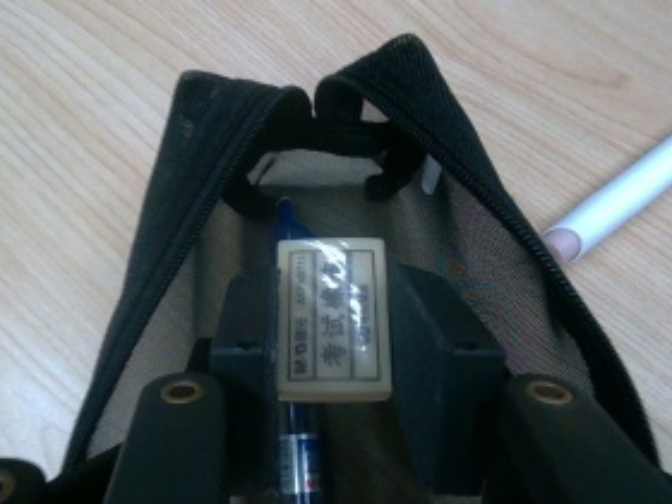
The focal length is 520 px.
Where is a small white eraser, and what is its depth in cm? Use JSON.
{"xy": [334, 366], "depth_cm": 9.5}
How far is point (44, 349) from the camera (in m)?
0.168
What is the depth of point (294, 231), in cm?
17.1
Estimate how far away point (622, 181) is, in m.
0.163
